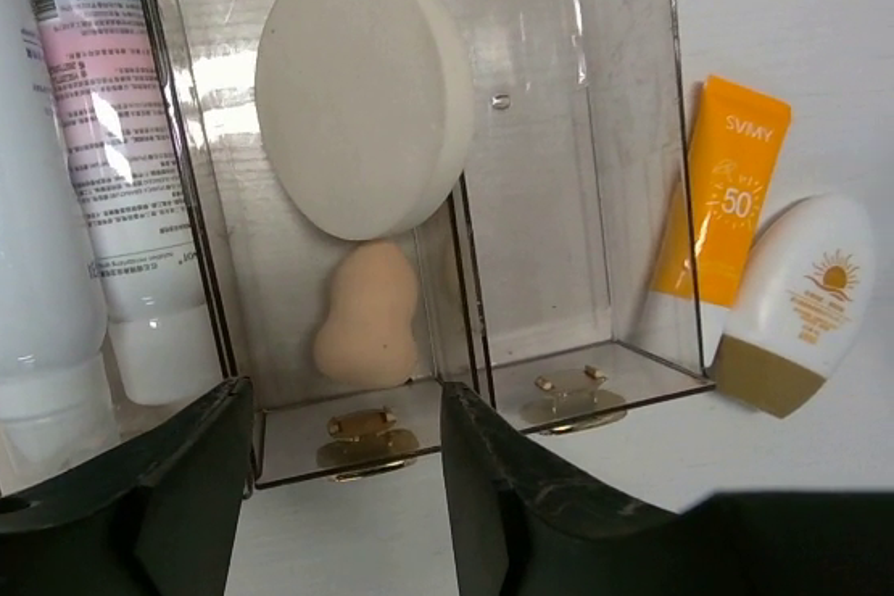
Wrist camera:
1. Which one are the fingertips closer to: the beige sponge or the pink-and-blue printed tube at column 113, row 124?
beige sponge
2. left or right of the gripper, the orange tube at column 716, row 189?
right
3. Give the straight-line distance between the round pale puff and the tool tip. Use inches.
3.8
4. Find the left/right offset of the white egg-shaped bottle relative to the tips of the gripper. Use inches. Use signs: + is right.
7.3
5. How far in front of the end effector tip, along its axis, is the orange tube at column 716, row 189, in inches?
4.8
